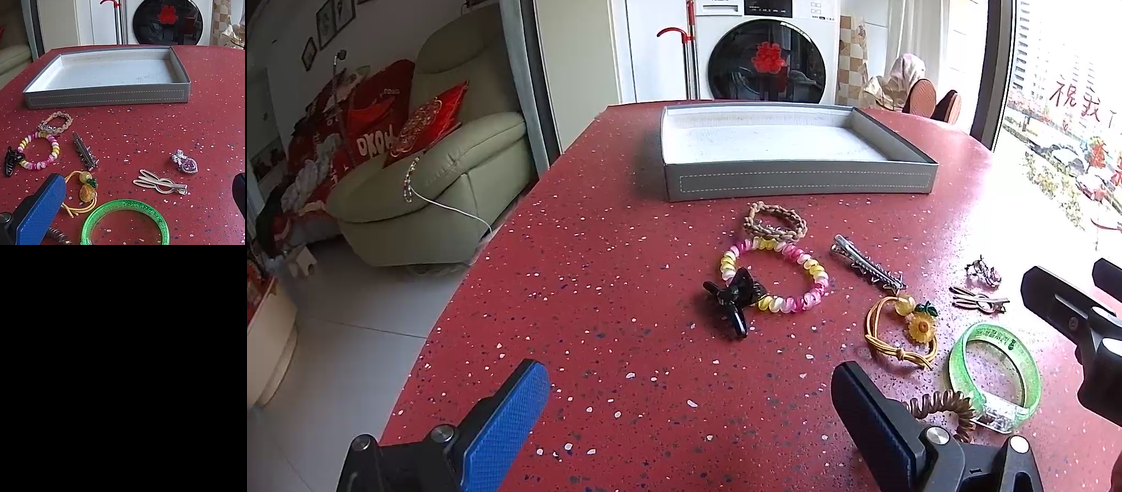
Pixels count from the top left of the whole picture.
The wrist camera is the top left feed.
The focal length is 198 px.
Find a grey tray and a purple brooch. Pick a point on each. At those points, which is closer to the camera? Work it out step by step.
Grey tray: at (108, 95), depth ~ 31.0 cm
Purple brooch: at (186, 163), depth ~ 21.3 cm
Depths: 21.3 < 31.0
Answer: purple brooch
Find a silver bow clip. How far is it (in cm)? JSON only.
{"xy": [160, 184], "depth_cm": 19.7}
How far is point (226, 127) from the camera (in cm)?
27.5
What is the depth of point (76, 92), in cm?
30.1
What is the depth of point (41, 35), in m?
1.07
